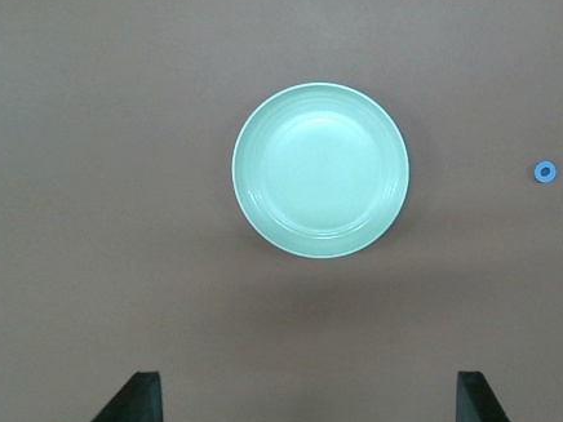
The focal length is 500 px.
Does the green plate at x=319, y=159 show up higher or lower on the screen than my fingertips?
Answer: higher
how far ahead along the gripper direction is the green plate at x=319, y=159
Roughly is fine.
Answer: 17 in
